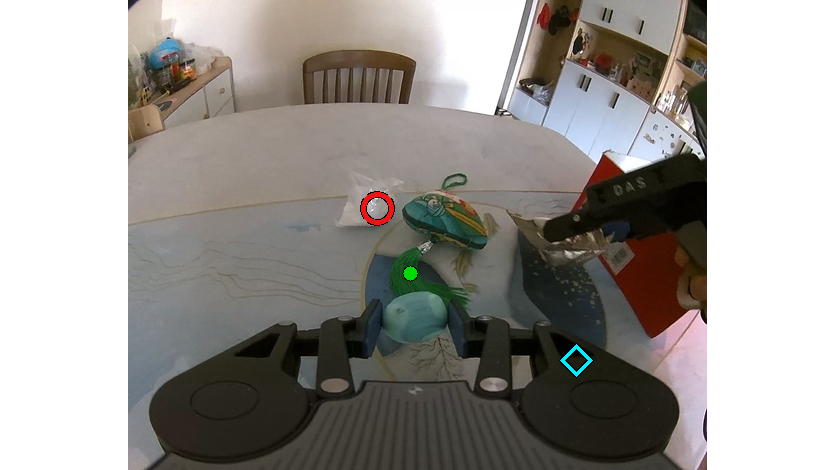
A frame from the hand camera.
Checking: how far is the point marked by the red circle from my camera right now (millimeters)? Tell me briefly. It's roughly 245 mm from the lens.
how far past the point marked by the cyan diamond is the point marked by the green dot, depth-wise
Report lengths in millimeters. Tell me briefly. Roughly 159 mm farther from the camera.
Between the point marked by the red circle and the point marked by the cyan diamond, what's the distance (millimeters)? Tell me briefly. Looks like 209 mm.
